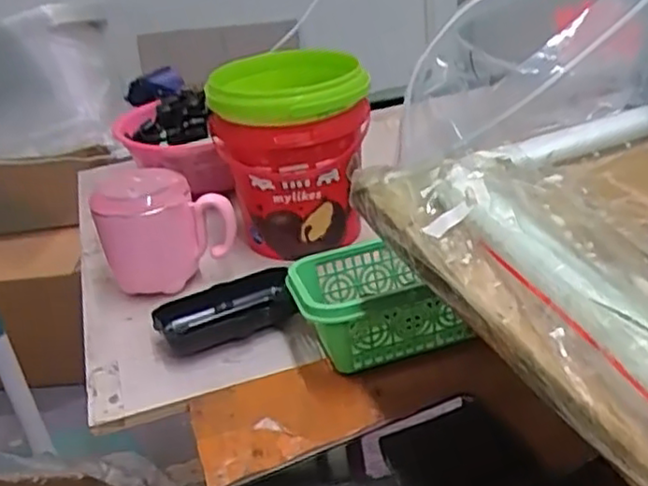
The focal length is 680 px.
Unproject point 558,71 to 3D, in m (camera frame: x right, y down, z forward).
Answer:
(0.150, -0.110, 0.438)

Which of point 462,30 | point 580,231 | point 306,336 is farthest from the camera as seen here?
point 462,30

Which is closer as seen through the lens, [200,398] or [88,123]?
[200,398]

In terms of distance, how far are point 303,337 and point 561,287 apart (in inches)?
10.59

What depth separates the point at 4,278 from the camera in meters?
1.53

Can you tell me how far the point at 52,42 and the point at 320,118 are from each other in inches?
49.49

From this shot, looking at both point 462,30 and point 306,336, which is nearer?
point 306,336

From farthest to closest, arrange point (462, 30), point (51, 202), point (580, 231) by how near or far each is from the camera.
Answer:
1. point (51, 202)
2. point (462, 30)
3. point (580, 231)

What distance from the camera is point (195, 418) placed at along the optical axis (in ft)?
1.44

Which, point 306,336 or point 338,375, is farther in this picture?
point 306,336

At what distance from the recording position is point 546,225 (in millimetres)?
305

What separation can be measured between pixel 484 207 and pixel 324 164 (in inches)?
9.54

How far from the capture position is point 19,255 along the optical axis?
151.0cm

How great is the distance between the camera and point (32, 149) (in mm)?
1716

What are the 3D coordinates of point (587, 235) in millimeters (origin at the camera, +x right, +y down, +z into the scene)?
(116, -3, 302)

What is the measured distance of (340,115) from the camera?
0.53 meters

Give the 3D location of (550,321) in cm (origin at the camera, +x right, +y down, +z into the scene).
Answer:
(8.4, 2.9, 25.3)

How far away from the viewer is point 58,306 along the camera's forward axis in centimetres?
153.0

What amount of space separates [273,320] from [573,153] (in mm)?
246

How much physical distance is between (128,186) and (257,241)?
0.12 meters

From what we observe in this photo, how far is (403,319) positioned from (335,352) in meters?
0.05

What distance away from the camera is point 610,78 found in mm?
480

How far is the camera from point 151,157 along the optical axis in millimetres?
690
